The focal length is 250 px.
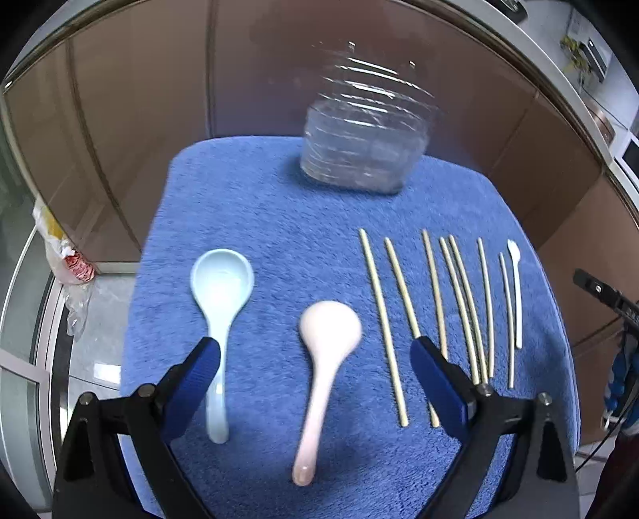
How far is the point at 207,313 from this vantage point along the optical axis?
0.174 m

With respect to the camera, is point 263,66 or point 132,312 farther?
point 263,66

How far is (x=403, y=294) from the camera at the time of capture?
0.715 ft

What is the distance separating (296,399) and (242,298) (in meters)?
0.087

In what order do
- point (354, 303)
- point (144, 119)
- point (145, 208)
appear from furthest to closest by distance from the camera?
point (145, 208) → point (144, 119) → point (354, 303)

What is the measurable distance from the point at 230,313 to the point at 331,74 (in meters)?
0.338

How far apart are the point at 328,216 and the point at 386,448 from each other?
0.745ft

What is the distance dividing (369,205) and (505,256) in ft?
0.732

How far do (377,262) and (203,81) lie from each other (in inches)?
13.65

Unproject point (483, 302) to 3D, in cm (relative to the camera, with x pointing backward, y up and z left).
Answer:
(-23.1, -3.9, -19.1)

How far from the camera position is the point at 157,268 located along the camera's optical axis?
19.3 centimetres

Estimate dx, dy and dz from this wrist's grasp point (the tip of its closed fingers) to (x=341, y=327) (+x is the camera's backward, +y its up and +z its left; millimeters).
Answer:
(-47, -8, -19)

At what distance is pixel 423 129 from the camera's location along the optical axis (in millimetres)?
231

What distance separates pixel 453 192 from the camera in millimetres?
338

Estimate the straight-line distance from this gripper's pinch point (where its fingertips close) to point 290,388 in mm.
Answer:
63

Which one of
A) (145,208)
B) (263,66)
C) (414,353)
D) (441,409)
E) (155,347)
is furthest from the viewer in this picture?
(145,208)

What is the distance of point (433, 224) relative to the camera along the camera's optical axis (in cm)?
28.3

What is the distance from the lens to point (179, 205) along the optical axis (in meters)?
0.237

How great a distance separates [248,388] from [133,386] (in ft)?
0.315

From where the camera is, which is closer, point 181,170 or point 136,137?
point 181,170

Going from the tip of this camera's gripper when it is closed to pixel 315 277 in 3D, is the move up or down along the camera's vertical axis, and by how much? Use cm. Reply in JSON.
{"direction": "up", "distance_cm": 2.7}

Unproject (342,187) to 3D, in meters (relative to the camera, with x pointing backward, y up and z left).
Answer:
(-0.290, 0.100, -0.032)

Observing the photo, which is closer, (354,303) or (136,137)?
(354,303)

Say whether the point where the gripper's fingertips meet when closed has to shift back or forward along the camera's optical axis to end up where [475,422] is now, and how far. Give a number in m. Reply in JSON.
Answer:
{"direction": "back", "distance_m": 0.076}

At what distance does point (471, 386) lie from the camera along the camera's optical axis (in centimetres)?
6.7

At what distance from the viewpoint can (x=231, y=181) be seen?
0.877 ft

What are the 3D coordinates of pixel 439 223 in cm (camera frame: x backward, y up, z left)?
(-28.6, 5.8, -16.0)
